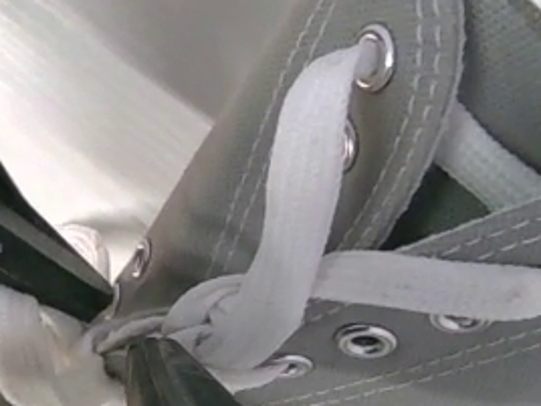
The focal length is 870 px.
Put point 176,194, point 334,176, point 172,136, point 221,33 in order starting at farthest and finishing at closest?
point 172,136 → point 221,33 → point 176,194 → point 334,176

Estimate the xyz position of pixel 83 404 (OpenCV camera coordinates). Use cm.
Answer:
(-3.7, 4.0, 16.8)

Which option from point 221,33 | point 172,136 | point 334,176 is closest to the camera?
point 334,176

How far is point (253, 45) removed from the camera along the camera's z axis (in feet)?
0.661

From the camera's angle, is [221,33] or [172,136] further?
[172,136]

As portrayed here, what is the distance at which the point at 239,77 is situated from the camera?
0.208 meters

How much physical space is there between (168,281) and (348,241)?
0.160ft

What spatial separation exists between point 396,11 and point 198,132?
10.1 centimetres

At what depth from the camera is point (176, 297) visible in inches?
6.80

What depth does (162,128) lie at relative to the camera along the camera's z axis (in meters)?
0.230

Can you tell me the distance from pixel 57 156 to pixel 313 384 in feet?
0.445

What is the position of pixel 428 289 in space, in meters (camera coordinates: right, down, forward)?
(0.022, 0.013, 0.137)

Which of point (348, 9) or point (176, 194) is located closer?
point (348, 9)

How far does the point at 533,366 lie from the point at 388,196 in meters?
0.038

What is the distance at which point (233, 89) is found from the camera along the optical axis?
0.211 meters

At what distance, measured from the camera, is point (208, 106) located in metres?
0.217

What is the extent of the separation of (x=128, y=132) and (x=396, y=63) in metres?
0.123

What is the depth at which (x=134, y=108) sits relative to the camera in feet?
0.768

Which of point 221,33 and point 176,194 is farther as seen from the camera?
point 221,33

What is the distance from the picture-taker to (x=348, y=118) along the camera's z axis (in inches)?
5.27

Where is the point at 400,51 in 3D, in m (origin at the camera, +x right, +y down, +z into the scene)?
(0.017, -0.021, 0.129)

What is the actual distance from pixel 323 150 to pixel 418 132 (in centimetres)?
1.3

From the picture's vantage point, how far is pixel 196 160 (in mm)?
172
